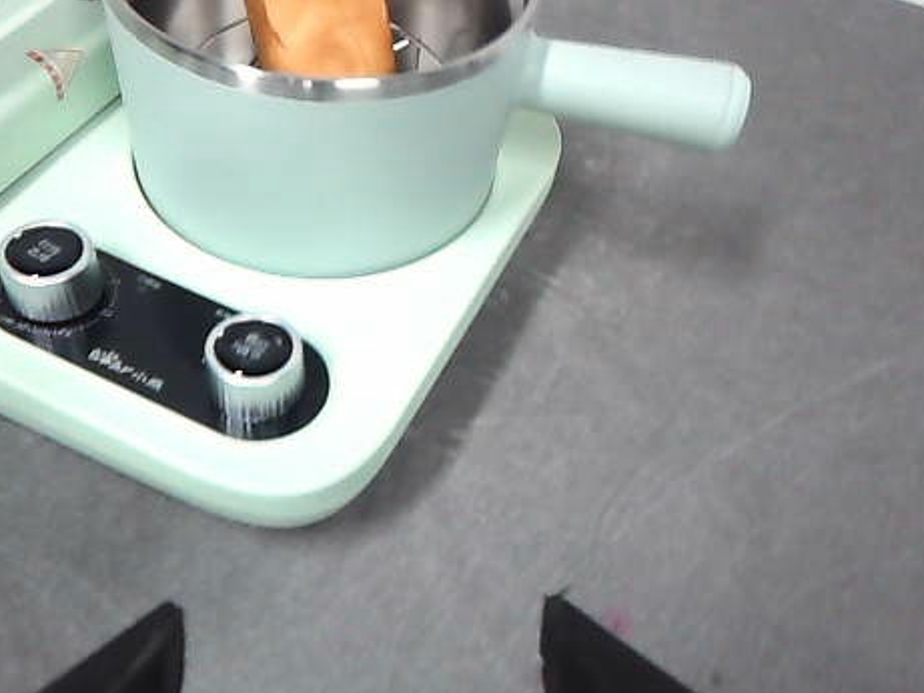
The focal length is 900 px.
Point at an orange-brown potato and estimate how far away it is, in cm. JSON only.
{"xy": [315, 3], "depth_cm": 32.0}
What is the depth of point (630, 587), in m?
0.341
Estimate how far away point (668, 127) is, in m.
0.336
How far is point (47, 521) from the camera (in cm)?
34.2
